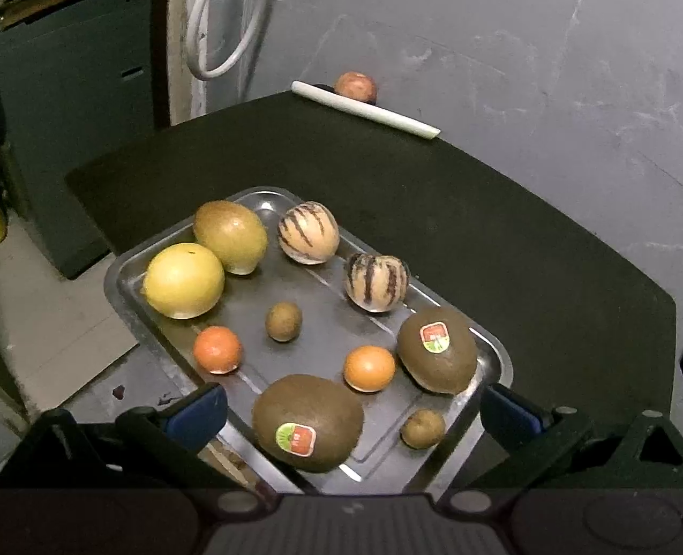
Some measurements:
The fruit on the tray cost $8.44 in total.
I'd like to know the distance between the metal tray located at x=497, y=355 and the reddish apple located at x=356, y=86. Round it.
0.46 m
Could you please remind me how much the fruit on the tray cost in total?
The fruit on the tray cost $8.44 in total.
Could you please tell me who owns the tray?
Sorry, the photo can't show that.
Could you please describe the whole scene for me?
A metal tray holding a variety of round, fruit-like items in yellow, orange, brown and striped patterns sits on a dark table. Behind it, near a grey wall, are a reddish round item and a long white stick-like object. A gripper's dark fingers are visible along the bottom of the view.
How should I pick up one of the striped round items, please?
Please grip it gently around its sides so that it doesn't bruise or roll away.
